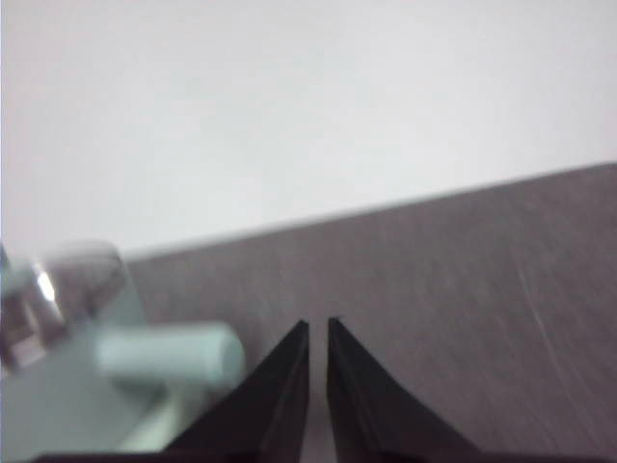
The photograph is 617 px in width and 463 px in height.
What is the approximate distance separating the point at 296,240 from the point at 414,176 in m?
0.229

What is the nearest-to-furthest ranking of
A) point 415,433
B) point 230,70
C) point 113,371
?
1. point 415,433
2. point 113,371
3. point 230,70

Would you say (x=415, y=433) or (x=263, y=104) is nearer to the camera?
(x=415, y=433)

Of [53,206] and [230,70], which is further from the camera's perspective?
[53,206]

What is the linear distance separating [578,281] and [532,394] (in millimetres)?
167

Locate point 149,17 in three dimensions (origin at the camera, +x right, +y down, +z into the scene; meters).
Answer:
(-0.251, -0.321, 0.660)

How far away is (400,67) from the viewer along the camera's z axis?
0.675 m

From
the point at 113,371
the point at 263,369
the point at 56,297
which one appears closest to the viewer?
the point at 263,369

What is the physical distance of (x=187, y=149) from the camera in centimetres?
73.0

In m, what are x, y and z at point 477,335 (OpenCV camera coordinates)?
(0.141, 0.092, 0.382)

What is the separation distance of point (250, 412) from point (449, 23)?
0.700m

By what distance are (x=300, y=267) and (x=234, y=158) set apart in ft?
0.822

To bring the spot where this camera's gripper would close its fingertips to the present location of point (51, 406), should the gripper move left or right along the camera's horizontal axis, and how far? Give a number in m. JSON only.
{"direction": "left", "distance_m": 0.148}

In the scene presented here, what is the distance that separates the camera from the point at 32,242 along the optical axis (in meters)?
0.800

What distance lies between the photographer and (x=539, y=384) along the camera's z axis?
317mm

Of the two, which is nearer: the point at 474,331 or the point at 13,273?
the point at 13,273

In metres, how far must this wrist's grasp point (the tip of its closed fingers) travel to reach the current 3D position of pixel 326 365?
0.282

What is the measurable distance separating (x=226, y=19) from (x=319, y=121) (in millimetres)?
204

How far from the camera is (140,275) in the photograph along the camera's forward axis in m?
0.695

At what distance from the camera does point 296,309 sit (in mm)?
492

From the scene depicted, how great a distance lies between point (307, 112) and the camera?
703 mm

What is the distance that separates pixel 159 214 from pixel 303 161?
0.274m

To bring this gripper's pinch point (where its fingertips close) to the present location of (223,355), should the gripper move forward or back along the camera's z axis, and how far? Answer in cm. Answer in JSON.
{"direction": "forward", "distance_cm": 11.5}

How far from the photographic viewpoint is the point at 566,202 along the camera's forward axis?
0.604 meters

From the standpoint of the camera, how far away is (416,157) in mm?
724

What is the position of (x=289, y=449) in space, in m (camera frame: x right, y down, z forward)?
(-0.006, 0.046, 0.091)

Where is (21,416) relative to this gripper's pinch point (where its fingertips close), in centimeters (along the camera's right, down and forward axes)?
(-16.0, 7.1, 11.1)
